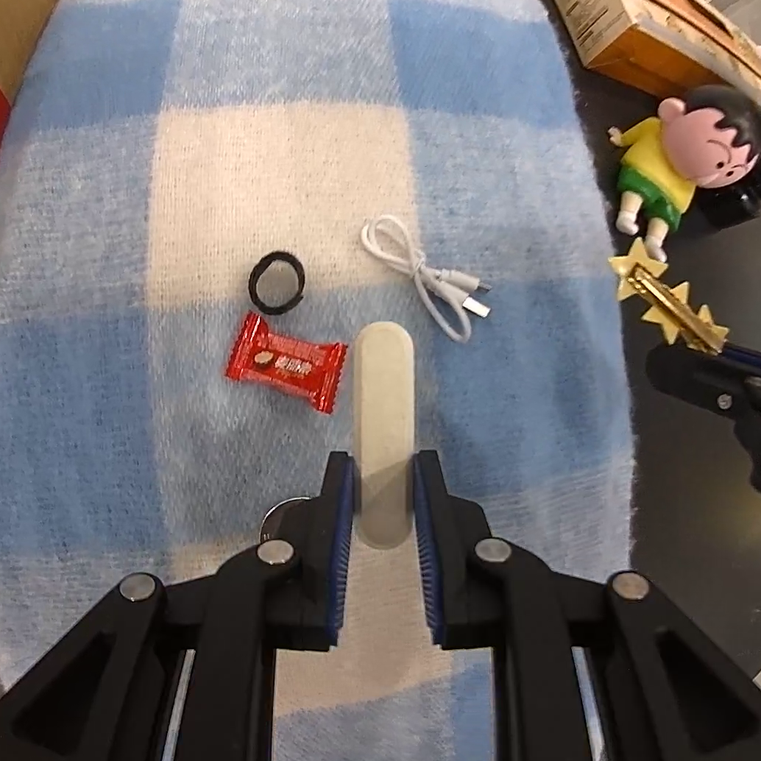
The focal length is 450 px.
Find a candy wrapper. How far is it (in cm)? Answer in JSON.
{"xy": [299, 368], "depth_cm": 18.1}
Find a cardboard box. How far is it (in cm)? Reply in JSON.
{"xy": [639, 26], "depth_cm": 22.3}
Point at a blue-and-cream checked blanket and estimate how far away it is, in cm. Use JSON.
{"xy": [238, 92], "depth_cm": 19.7}
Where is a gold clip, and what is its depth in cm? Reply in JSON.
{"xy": [639, 271], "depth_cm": 13.7}
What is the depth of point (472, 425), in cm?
21.3
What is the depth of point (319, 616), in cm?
6.4
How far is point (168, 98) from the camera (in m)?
0.185
